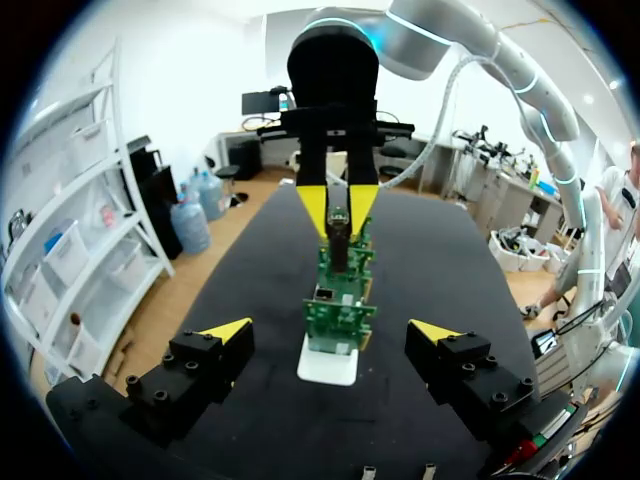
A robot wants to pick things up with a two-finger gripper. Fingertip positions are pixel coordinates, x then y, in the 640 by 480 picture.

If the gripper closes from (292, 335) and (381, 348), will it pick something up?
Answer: No

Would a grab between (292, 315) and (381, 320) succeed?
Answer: Yes

